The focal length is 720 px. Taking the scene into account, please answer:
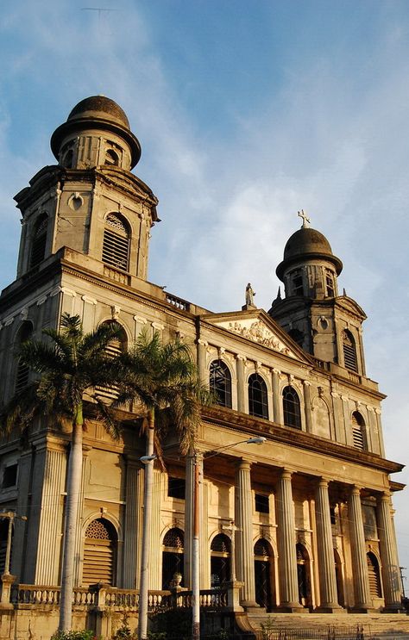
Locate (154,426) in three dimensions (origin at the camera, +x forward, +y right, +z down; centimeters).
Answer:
(2616, -181, 389)

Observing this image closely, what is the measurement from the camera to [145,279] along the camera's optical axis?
33844 mm

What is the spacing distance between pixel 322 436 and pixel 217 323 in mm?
9338

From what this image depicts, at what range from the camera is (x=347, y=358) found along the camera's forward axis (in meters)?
45.4

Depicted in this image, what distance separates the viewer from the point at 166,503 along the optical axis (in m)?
29.9

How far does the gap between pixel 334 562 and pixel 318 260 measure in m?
21.0

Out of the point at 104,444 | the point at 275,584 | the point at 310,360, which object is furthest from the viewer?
the point at 310,360

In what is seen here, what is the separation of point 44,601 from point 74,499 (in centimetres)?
337

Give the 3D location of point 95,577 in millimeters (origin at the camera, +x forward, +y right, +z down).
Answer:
(26688, -4053, 9580)

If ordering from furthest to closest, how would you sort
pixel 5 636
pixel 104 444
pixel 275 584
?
pixel 275 584, pixel 104 444, pixel 5 636

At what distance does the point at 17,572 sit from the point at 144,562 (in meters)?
5.00

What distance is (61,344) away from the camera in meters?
23.5

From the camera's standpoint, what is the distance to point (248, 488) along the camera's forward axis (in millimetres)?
29672

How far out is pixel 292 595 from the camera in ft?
98.6

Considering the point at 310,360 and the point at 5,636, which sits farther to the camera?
the point at 310,360

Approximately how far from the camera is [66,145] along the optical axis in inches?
1460

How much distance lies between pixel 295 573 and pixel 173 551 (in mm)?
5342

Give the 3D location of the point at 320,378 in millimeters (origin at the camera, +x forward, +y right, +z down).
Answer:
(40656, 6565, 3319)

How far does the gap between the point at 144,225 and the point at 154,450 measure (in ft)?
39.7

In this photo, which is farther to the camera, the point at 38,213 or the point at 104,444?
the point at 38,213

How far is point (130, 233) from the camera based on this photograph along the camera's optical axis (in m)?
34.5

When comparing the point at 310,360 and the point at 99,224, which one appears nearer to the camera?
the point at 99,224

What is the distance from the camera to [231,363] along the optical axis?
35.4 m
